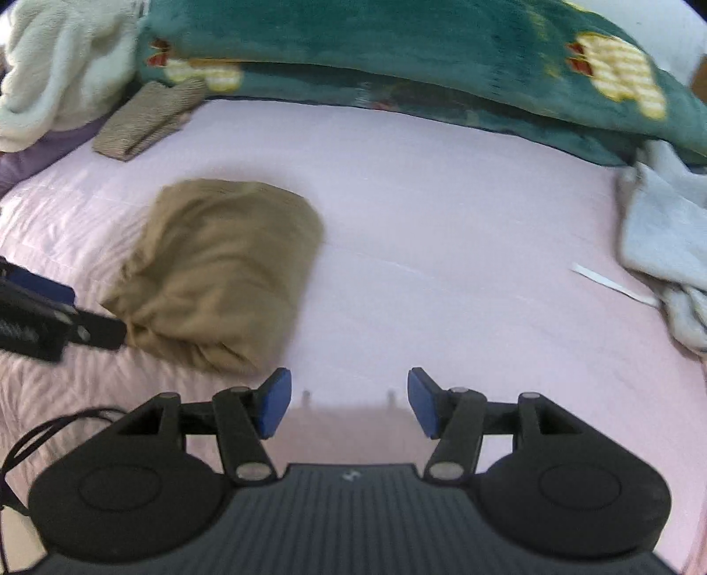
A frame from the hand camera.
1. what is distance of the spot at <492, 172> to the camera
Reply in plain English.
Looks like 0.44 meters.
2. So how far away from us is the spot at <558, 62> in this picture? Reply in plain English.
0.37 meters from the camera.
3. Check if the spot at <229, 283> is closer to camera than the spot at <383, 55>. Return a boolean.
True
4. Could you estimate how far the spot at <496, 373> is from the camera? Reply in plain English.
0.28 meters.
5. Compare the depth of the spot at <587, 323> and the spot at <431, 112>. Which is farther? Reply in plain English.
The spot at <431, 112>, I'd say.
